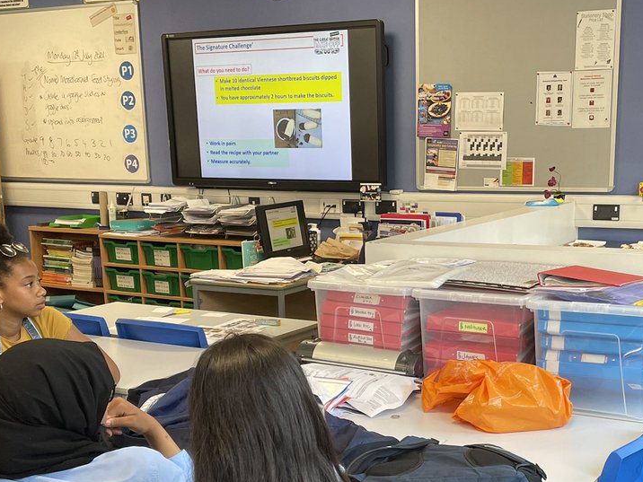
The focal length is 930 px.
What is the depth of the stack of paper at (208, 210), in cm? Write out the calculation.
Edges: (187, 202), (229, 204)
Actual span ~ 26.3 cm
Span in pixels = sqrt((229 - 187)**2 + (204 - 202)**2) = 42 px
Depth = focal length * actual span / span in pixels = 930 * 26.3 / 42 = 582.4 cm
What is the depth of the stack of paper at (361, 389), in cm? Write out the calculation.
Edges: (303, 368), (419, 384)
Actual span ~ 33.6 cm
Span in pixels = sqrt((419 - 303)**2 + (384 - 368)**2) = 117 px
Depth = focal length * actual span / span in pixels = 930 * 33.6 / 117 = 267.1 cm
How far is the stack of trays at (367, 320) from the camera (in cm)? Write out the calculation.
Edges: (317, 313), (419, 321)
Actual span ~ 32.2 cm
Span in pixels = sqrt((419 - 317)**2 + (321 - 313)**2) = 102 px
Depth = focal length * actual span / span in pixels = 930 * 32.2 / 102 = 293.6 cm
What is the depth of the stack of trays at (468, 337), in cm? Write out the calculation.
Edges: (420, 332), (534, 332)
Actual span ~ 33.5 cm
Span in pixels = 534 - 420 = 114 px
Depth = focal length * actual span / span in pixels = 930 * 33.5 / 114 = 273.3 cm
